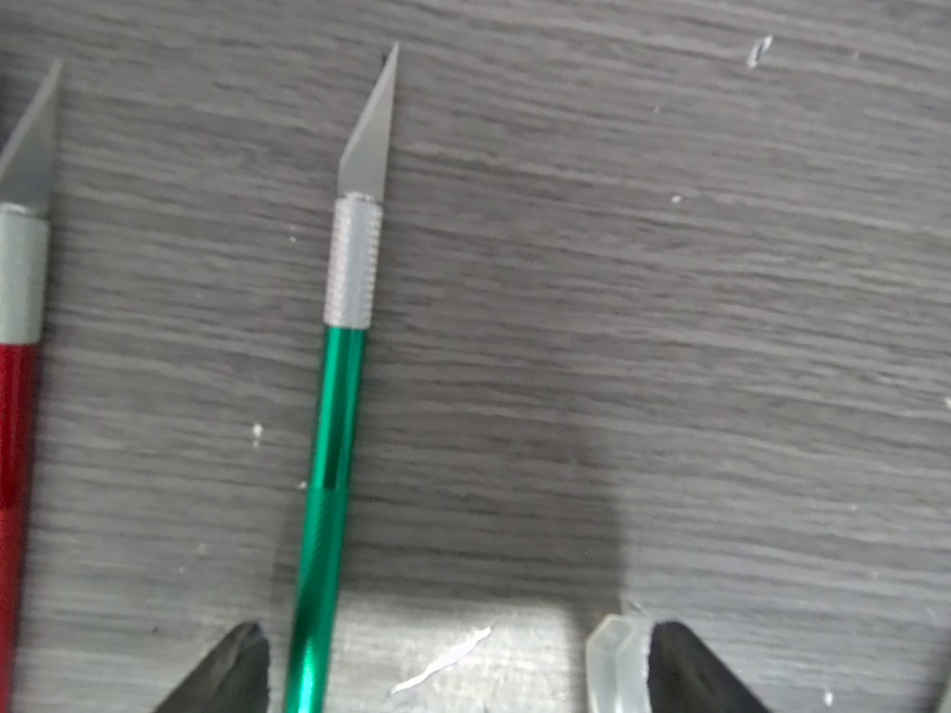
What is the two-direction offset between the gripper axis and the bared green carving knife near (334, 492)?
2.1 cm left, then 2.5 cm up.
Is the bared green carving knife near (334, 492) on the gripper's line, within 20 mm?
nope
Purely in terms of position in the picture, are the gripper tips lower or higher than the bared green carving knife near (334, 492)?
Lower.
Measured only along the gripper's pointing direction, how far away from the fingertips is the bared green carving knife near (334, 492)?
1.3 cm forward.
